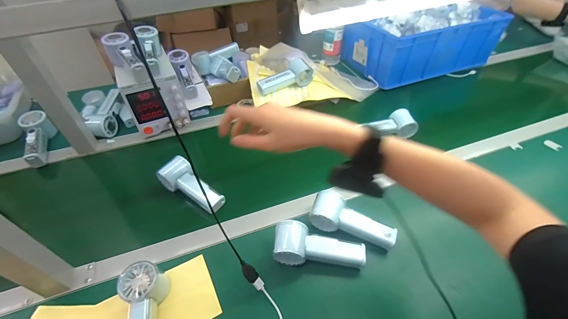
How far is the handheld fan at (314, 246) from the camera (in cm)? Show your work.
Edges: (274, 243), (365, 246)
Real size ≈ 15.6 cm
Size in the image = sqrt((365 - 274)^2 + (246 - 243)^2) = 91 px
Focal length ≈ 270 px
Distance = focal length * real size / size in the image = 270 * 15.6 / 91 = 46.3 cm
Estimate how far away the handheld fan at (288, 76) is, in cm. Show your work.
Edges: (262, 95), (310, 66)
Real size ≈ 15.4 cm
Size in the image = sqrt((310 - 262)^2 + (95 - 66)^2) = 56 px
Distance = focal length * real size / size in the image = 270 * 15.4 / 56 = 74.2 cm
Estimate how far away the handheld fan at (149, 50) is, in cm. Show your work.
Edges: (137, 26), (157, 75)
Real size ≈ 12.6 cm
Size in the image = sqrt((157 - 137)^2 + (75 - 26)^2) = 53 px
Distance = focal length * real size / size in the image = 270 * 12.6 / 53 = 64.2 cm
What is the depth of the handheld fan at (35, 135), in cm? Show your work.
Edges: (37, 110), (37, 168)
Real size ≈ 14.1 cm
Size in the image = 168 - 110 = 58 px
Distance = focal length * real size / size in the image = 270 * 14.1 / 58 = 65.6 cm
